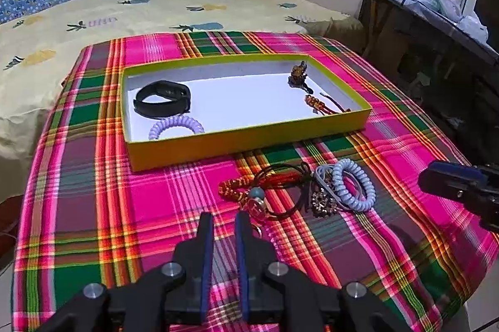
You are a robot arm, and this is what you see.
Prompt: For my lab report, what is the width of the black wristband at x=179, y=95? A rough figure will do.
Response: The span of the black wristband at x=179, y=95 from edge to edge is 6 centimeters.

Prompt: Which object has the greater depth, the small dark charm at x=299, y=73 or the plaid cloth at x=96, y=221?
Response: Of the two, the small dark charm at x=299, y=73 and the plaid cloth at x=96, y=221, the farther is the small dark charm.

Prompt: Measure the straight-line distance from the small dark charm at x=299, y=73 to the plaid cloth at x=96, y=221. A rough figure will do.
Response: The estimated distance from the plaid cloth at x=96, y=221 to the small dark charm at x=299, y=73 is 31 centimeters.

